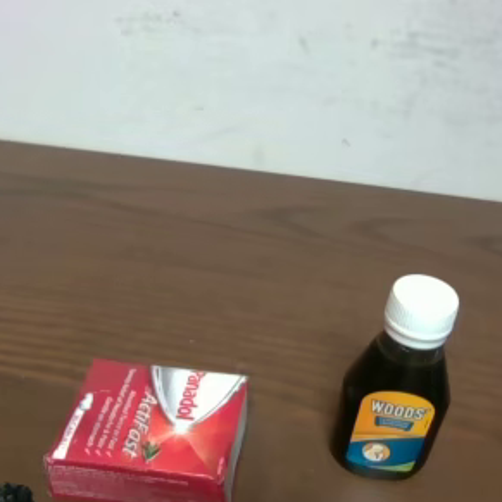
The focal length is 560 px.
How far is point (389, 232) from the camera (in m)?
0.529
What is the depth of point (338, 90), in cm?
55.0
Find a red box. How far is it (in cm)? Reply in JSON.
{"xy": [145, 449], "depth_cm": 26.1}
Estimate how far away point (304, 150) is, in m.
0.591
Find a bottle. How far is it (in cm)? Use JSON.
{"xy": [395, 395], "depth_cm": 26.2}
